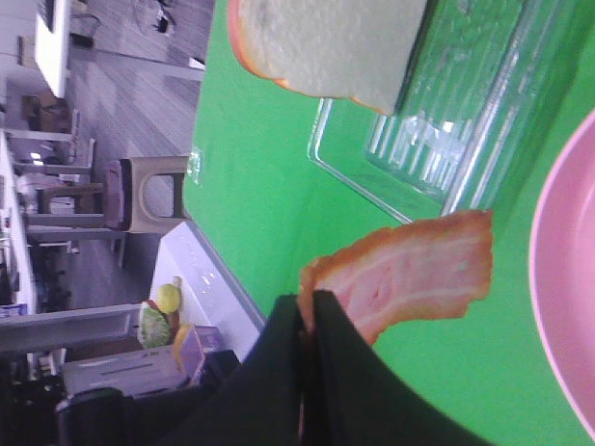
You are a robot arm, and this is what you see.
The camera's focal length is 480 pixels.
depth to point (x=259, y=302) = 51.8 cm.
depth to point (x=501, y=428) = 29.4 cm.
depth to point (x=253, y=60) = 29.3 cm.
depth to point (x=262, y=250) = 51.3 cm.
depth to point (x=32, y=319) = 137.4 cm.
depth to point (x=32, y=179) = 369.4 cm.
